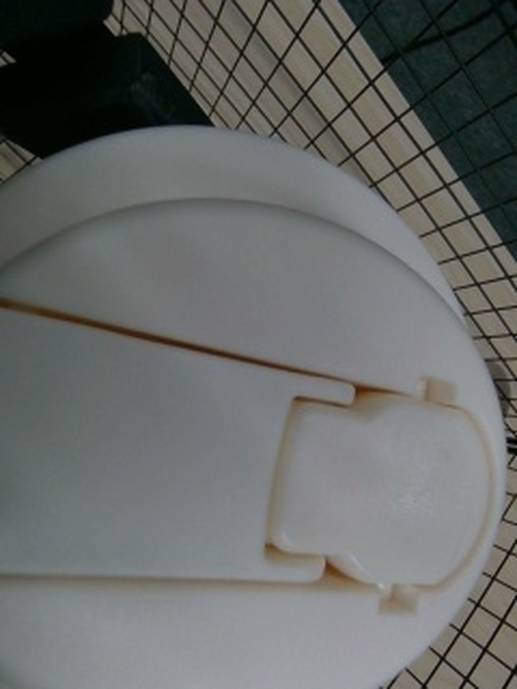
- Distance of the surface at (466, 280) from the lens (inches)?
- approximately 12.1 inches
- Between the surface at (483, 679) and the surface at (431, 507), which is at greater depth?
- the surface at (483, 679)
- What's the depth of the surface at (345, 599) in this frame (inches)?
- approximately 2.5 inches
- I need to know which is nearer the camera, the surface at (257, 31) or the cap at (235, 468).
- the cap at (235, 468)
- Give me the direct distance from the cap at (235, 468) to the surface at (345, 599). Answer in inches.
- approximately 1.1 inches
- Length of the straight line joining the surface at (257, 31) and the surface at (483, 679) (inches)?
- approximately 16.9 inches
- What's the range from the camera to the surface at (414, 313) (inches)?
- approximately 2.9 inches
